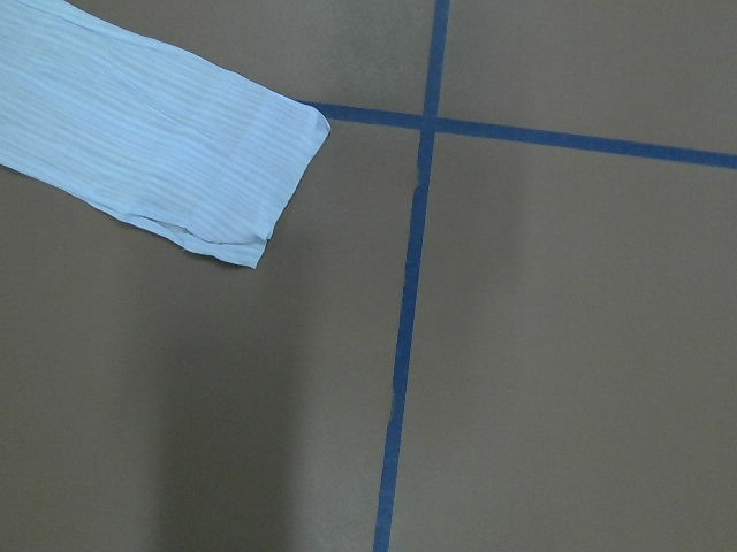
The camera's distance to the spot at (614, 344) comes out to 360 mm.
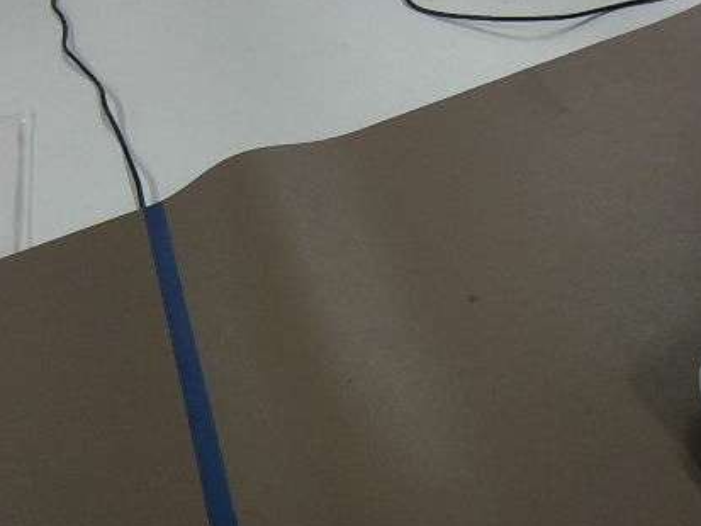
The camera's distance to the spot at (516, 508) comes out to 271 mm.
